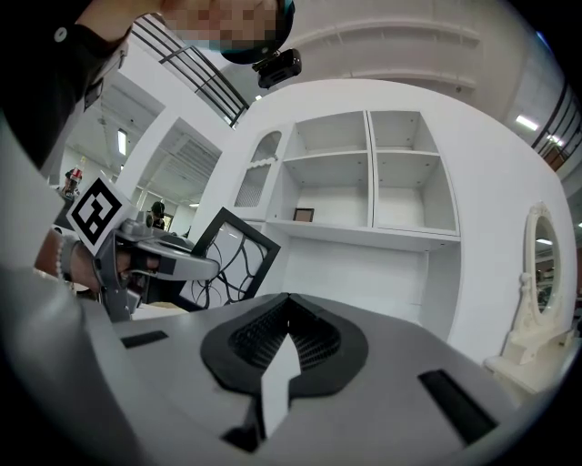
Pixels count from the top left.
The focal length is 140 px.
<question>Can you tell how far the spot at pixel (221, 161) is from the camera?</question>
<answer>Estimated at 1.51 m.</answer>
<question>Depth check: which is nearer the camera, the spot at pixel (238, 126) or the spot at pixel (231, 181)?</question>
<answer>Looks like the spot at pixel (231, 181).</answer>
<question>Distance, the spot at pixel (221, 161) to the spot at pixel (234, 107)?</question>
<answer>Approximately 1.41 m.</answer>
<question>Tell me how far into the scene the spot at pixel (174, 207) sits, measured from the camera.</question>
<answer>It's roughly 4.65 m from the lens.</answer>
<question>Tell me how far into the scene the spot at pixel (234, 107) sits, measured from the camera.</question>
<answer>The spot at pixel (234, 107) sits about 1.90 m away.</answer>
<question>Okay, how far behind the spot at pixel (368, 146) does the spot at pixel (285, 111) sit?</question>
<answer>Depth difference is 0.74 m.</answer>
